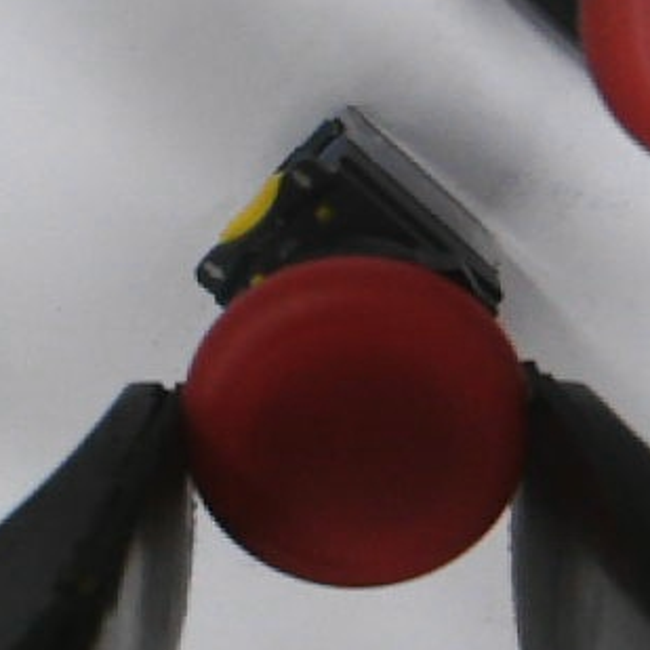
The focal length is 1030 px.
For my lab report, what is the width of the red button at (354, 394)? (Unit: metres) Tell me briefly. Roughly 0.035 m.
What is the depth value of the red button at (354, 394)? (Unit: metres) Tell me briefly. Close to 0.106 m.
